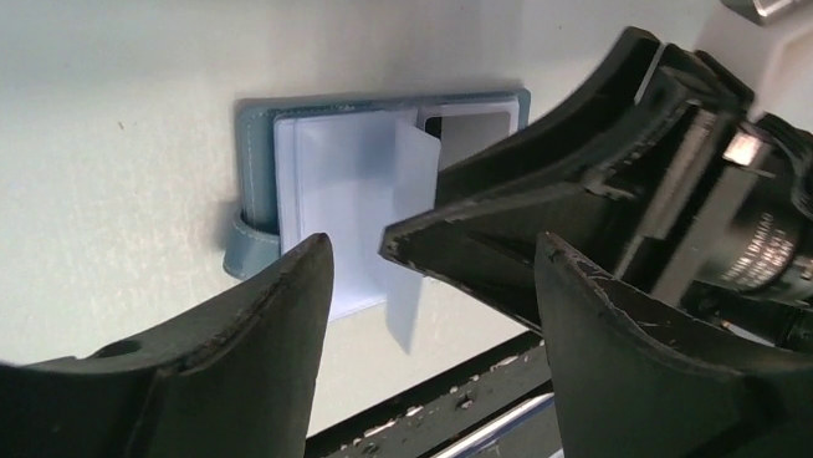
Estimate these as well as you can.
How far should you strafe to line up with the holder located at x=256, y=131? A rough figure will do. 7 cm to the left.
how far forward along the gripper's axis is the holder located at x=256, y=131 relative to the finger tips
A rough figure will do. 7 cm.
